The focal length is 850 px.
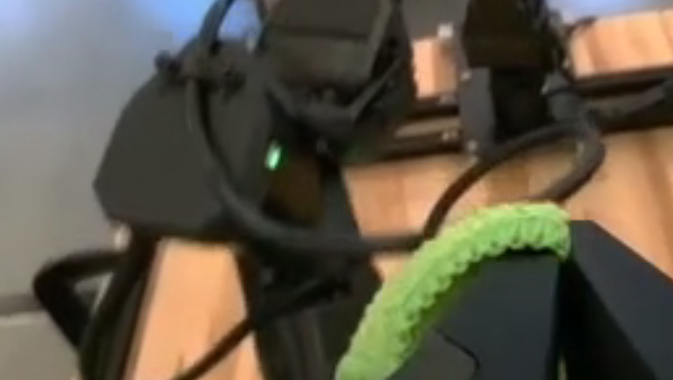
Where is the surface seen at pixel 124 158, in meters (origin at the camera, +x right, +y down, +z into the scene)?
(-0.075, -0.012, 0.324)

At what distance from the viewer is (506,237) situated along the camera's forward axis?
9.8 cm

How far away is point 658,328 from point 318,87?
32.0 cm

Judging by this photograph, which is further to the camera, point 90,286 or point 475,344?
point 90,286

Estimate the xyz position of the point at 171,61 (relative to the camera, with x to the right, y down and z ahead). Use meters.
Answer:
(-0.061, -0.049, 0.331)

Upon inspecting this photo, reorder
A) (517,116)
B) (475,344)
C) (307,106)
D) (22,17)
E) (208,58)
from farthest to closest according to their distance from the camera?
1. (22,17)
2. (517,116)
3. (307,106)
4. (208,58)
5. (475,344)

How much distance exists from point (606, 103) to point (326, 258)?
0.572m

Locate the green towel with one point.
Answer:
[446, 276]

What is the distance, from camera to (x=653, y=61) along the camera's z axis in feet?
2.910

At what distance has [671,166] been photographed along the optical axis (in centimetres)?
78.7

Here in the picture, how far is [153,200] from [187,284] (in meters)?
0.511

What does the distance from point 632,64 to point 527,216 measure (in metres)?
0.858

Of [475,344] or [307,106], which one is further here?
[307,106]

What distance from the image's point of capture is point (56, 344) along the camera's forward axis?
1930 millimetres

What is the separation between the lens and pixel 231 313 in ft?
2.573

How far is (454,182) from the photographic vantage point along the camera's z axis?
2.633 feet

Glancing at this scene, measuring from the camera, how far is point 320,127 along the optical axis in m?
0.366

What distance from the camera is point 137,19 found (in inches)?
109.05
